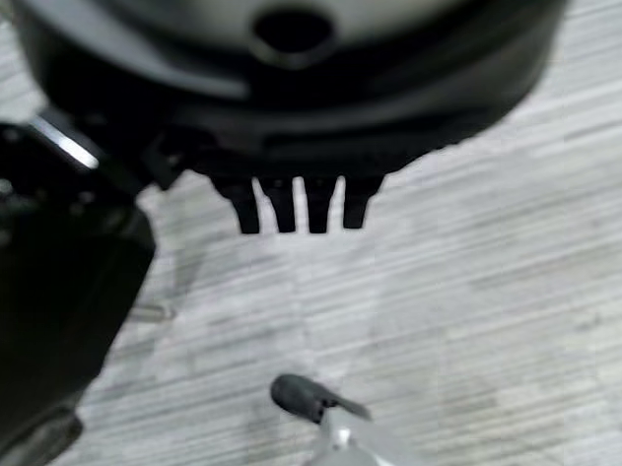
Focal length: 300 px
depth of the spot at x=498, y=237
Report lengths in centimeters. Looks like 59.5cm.
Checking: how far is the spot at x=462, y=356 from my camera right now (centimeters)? Around 55.4cm.
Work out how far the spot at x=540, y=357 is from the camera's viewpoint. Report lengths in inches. Looks like 21.1in.
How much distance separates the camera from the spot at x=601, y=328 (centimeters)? It's roughly 52.8cm from the lens.
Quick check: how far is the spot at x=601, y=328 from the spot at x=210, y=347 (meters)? I'd say 0.756m.
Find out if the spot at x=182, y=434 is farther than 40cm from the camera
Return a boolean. True
